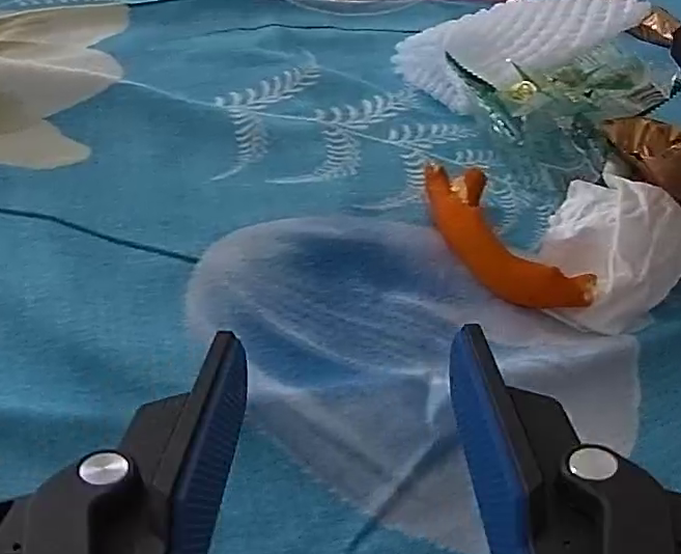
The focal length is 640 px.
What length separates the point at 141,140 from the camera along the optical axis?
0.742ft

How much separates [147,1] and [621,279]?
0.26m

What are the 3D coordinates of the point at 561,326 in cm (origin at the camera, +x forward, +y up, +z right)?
(19.7, -1.7, 7.1)

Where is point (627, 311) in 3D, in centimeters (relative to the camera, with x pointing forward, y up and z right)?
(19.2, -1.4, 9.2)

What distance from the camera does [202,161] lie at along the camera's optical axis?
0.23 m

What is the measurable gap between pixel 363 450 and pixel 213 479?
6.9cm

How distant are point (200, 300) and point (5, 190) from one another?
84mm

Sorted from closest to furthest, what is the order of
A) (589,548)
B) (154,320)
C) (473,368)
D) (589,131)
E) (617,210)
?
(589,548) → (473,368) → (154,320) → (617,210) → (589,131)

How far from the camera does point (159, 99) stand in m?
0.24

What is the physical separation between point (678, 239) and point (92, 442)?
0.19m

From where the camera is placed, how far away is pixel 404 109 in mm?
267

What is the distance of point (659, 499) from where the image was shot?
0.233 feet

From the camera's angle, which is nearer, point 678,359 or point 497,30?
point 678,359

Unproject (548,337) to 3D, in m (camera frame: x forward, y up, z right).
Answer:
(0.194, -0.020, 0.065)

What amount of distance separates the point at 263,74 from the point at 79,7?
0.11m

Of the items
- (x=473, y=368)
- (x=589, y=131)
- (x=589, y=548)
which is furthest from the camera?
(x=589, y=131)

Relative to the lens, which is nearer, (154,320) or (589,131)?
(154,320)

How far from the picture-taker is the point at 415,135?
0.26m

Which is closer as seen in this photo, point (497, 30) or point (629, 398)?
point (629, 398)

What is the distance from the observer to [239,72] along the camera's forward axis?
10.73 inches

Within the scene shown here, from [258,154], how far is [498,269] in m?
0.10

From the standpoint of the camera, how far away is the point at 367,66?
0.29 metres

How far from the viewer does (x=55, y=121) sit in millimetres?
224
